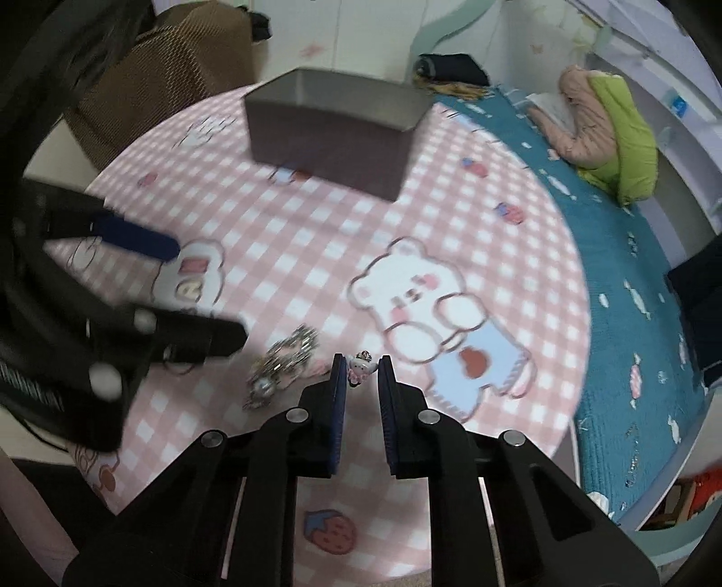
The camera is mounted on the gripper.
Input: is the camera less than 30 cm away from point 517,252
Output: Yes
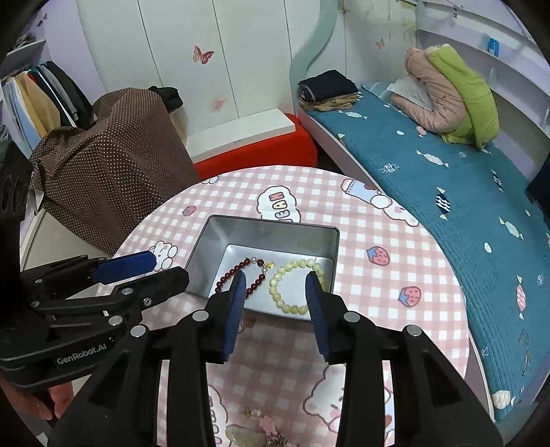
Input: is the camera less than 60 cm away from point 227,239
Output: Yes
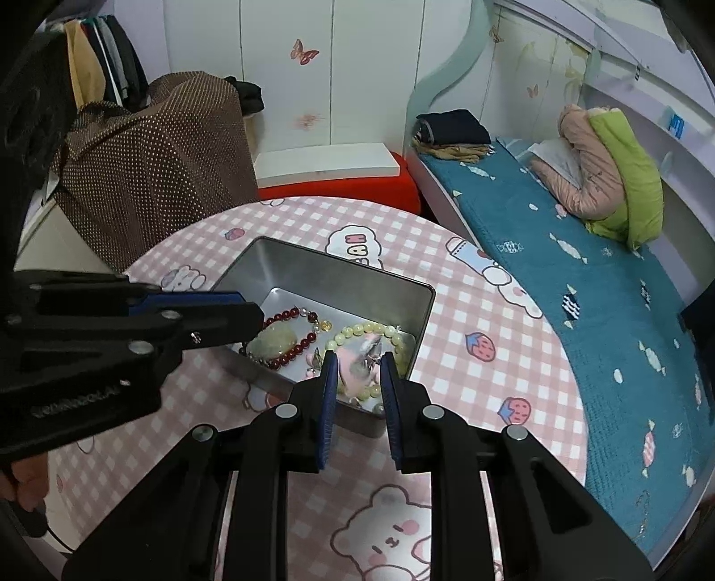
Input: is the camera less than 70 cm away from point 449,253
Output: Yes
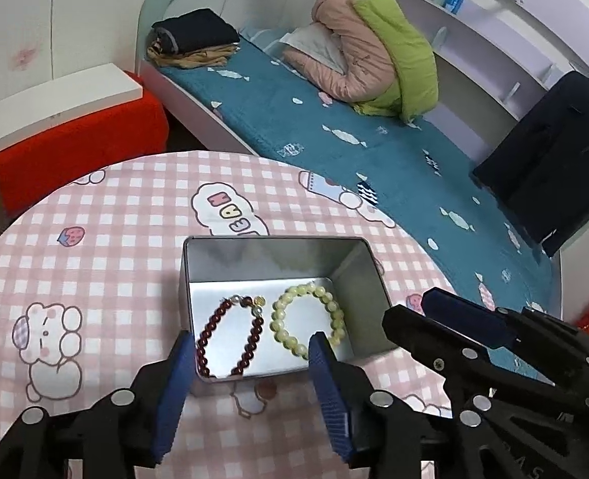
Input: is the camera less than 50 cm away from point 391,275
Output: Yes
